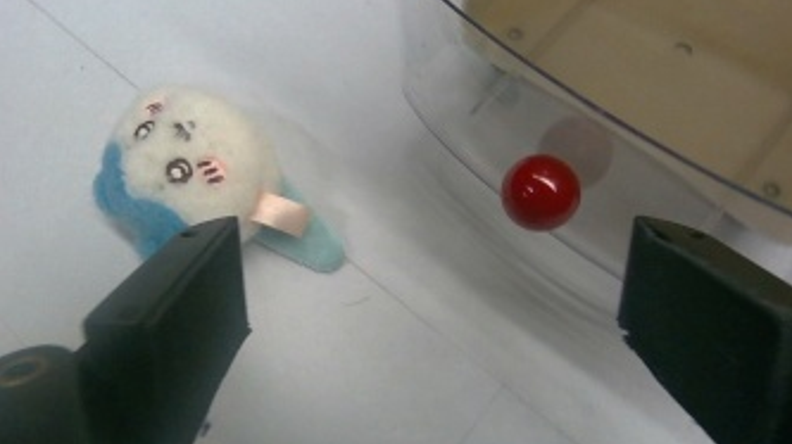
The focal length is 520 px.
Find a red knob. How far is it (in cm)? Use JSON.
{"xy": [541, 191], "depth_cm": 11.8}
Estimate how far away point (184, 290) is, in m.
0.07
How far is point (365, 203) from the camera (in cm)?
18.2
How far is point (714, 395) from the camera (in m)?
0.07
